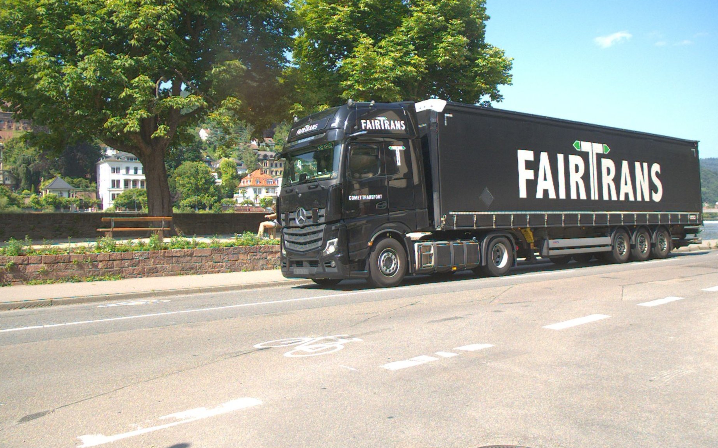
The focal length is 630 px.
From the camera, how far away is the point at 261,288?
1478cm

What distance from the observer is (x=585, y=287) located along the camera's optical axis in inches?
494

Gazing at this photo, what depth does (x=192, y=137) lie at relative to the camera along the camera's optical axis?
27.8m

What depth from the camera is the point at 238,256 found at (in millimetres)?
17854

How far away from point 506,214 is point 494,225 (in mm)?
623

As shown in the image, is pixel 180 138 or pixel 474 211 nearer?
pixel 474 211

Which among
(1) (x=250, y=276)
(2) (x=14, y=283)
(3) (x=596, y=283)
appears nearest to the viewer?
(3) (x=596, y=283)

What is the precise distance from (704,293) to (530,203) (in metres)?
5.48

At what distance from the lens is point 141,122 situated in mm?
23393

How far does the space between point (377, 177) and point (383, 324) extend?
534 centimetres

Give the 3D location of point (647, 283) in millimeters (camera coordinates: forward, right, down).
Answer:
(13379, 6161, 1204)

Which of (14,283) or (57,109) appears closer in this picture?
(14,283)

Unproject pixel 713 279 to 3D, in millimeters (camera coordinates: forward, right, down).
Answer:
(14020, 7940, 1179)

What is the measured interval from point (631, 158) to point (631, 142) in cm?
50

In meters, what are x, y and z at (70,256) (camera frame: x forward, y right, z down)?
(15.19, -6.90, 0.75)

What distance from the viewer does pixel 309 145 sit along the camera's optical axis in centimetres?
1407

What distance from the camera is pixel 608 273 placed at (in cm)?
1531

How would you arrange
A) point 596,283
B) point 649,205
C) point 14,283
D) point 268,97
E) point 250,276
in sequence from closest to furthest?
point 596,283
point 14,283
point 250,276
point 649,205
point 268,97

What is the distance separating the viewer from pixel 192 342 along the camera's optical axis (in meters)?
7.72

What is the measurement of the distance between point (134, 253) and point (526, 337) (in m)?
11.4

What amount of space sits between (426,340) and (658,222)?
16112 mm

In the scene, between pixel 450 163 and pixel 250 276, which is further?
pixel 250 276

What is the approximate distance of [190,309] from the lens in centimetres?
1054
